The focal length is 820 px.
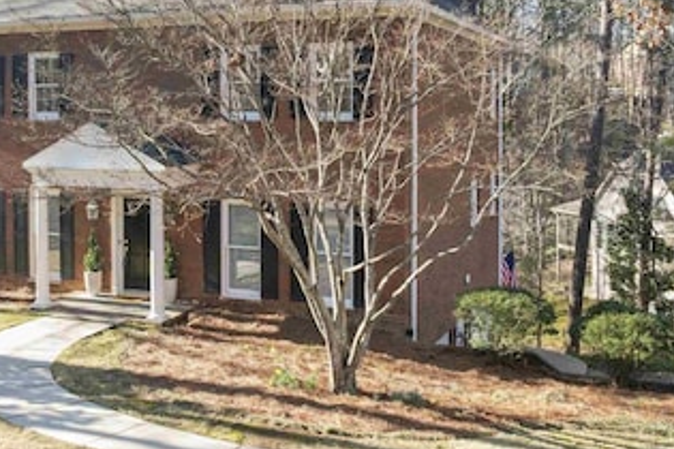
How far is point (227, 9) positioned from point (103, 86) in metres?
2.80

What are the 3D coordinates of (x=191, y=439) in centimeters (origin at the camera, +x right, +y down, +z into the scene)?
(-140, 203, 795)

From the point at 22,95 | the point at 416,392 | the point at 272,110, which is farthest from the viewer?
the point at 22,95

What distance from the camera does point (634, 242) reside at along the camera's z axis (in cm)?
1853

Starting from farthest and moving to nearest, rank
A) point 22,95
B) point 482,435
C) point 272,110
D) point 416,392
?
1. point 22,95
2. point 272,110
3. point 416,392
4. point 482,435

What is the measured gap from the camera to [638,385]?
13124 mm

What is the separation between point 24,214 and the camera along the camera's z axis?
15349 mm

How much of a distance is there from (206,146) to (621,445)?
306 inches

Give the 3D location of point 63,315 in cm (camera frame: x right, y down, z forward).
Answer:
(-455, 150, 1351)

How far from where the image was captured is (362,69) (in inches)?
458

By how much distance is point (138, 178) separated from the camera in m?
13.0

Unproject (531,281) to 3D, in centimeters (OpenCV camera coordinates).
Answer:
(653, 185, 2846)

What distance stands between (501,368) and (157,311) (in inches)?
215

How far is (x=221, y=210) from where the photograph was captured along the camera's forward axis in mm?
14223

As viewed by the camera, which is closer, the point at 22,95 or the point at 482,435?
the point at 482,435

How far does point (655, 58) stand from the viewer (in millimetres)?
19473

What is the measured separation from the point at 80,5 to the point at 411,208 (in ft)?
21.1

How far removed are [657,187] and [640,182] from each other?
3.58 metres

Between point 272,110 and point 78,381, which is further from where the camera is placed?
point 272,110

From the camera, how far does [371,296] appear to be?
1049 centimetres

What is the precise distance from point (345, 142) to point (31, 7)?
8118 mm

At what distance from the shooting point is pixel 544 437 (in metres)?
8.93

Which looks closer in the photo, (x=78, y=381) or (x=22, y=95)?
(x=78, y=381)
